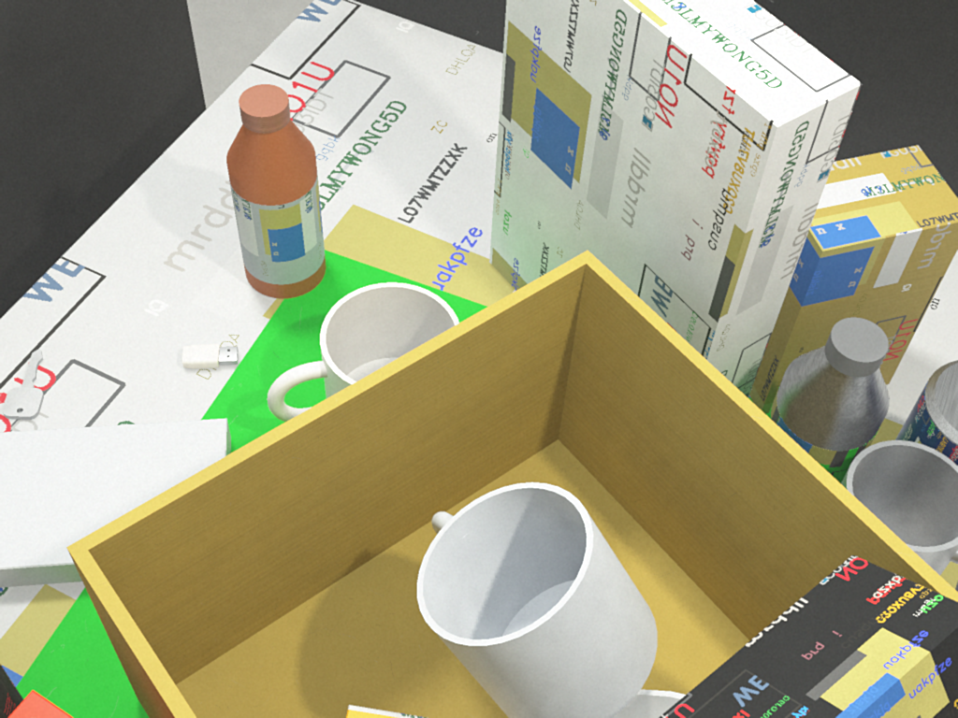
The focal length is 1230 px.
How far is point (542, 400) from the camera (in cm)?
72.9
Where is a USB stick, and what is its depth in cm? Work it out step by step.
Location: (209, 356)
Opposite edges: (182, 357), (237, 355)
Span in pixels = √((237 - 182)² + (357 - 355)²) = 55 px
Real span ≈ 3.5 cm
Distance = focal length × real span / span in pixels = 1230 × 3.5 / 55 = 78.3 cm
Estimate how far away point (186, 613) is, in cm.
62.9
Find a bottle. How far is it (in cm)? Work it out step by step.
Location: (276, 196)
Opposite edges: (232, 195), (318, 187)
Span in pixels = √((318 - 232)² + (195 - 187)²) = 86 px
Real span ≈ 5.4 cm
Distance = focal length × real span / span in pixels = 1230 × 5.4 / 86 = 77.2 cm
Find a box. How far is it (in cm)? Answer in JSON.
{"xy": [667, 157], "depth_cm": 63.8}
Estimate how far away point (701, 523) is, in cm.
68.3
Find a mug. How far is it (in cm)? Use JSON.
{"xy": [521, 581], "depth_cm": 64.4}
